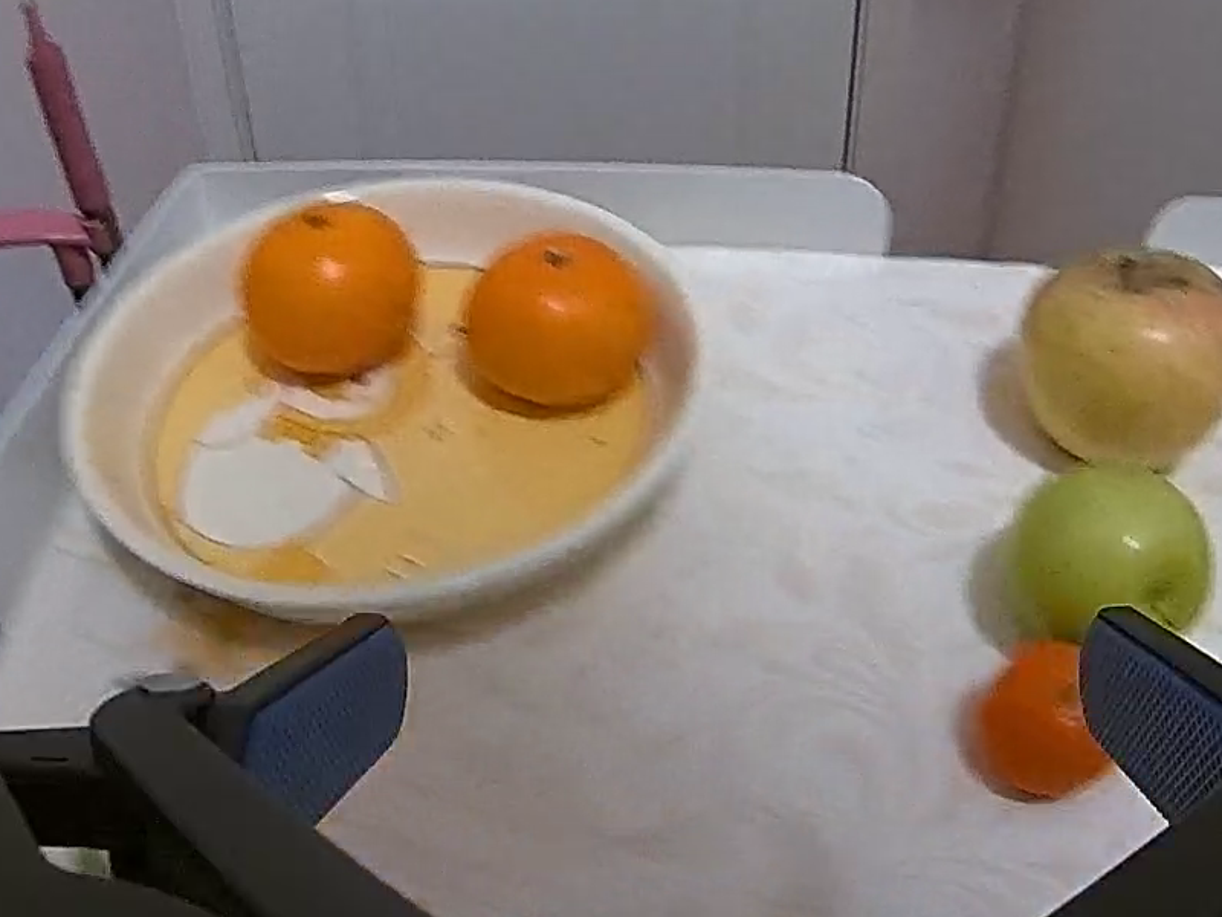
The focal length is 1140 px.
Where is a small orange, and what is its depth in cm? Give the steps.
Pixel: (330, 277)
Opposite edges: (329, 202), (329, 378)
Span in the image = 378 - 202 = 176 px
True span ≈ 5.7 cm
Depth = focal length × true span / span in the image = 1140 × 5.7 / 176 = 36.9 cm
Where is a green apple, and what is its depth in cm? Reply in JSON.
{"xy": [1103, 538], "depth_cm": 27.0}
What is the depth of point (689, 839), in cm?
25.1
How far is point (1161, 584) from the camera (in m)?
0.270
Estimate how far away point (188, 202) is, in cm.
40.2
